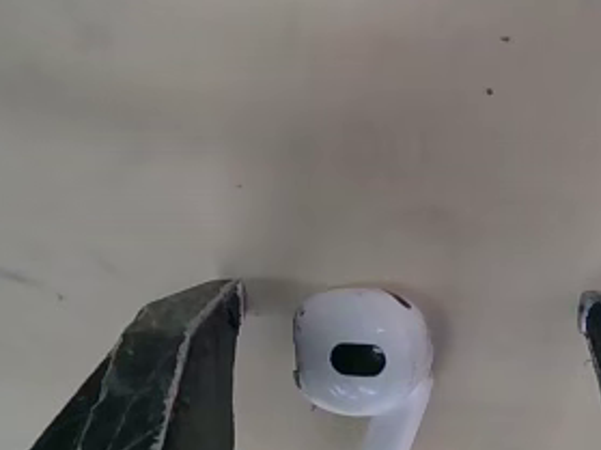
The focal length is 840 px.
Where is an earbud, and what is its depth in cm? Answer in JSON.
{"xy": [362, 352], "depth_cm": 10.1}
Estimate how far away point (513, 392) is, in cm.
10.5
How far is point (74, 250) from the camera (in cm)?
10.8
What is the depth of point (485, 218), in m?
0.098
